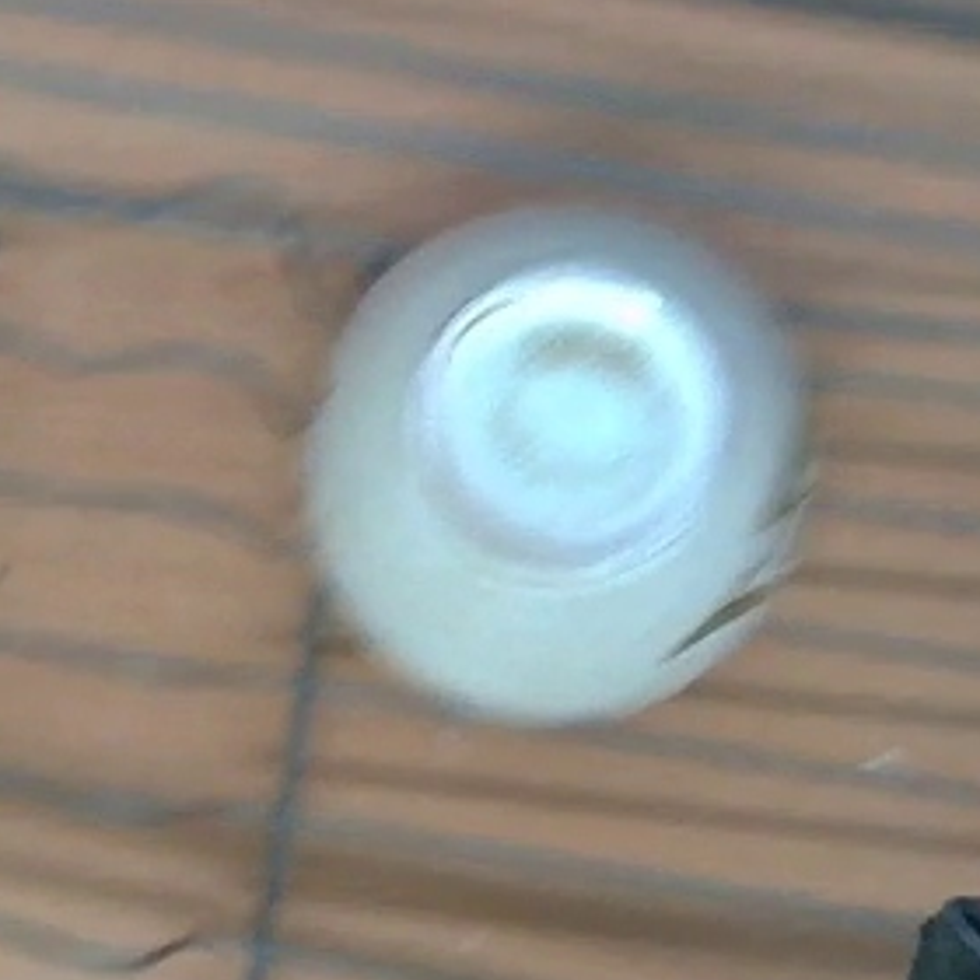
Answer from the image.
Prompt: How wide is the small white bowl from the gripper's point of view in inches?
Response: 3.8

